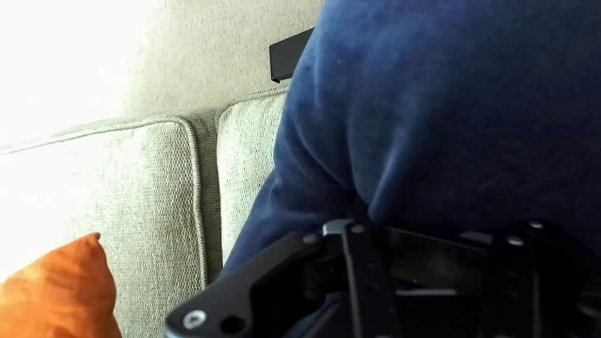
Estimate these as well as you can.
<question>Can you tell if point (x=235, y=159) is more than 0.9 m away from the camera?
Options: Yes | No</question>
<answer>No</answer>
<question>Along the camera's viewing axis, how much farther is point (x=188, y=30) than point (x=144, y=204)?
Options: 0.624 m | 0.319 m</question>
<answer>0.624 m</answer>
<question>Estimate the distance between the camera and point (x=343, y=123).
Options: 0.036 m | 0.019 m | 0.134 m | 0.069 m</question>
<answer>0.134 m</answer>
<question>Give me the depth of point (x=322, y=126).
Options: 0.139 m | 0.240 m | 0.080 m | 0.415 m</question>
<answer>0.139 m</answer>
